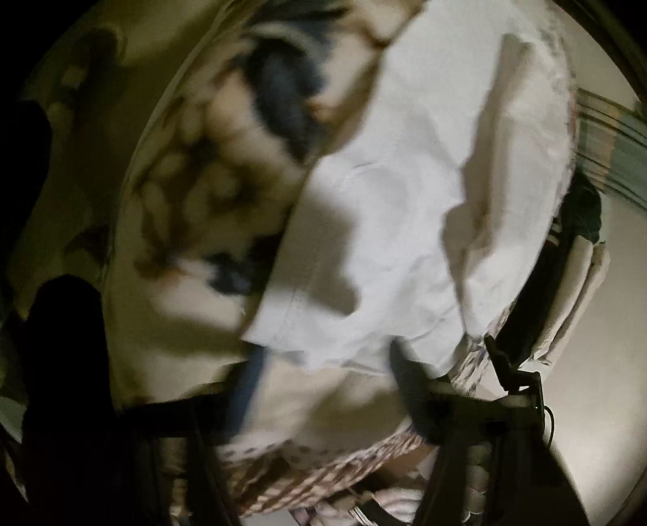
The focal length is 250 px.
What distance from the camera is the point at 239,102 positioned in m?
0.06

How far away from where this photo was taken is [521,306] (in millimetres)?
389

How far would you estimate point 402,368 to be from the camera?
0.299 ft

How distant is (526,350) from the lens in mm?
358

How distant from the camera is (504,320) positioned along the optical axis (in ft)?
1.28

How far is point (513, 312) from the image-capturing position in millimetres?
399

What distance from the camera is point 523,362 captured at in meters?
0.36

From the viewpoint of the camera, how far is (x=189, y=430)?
0.176 feet
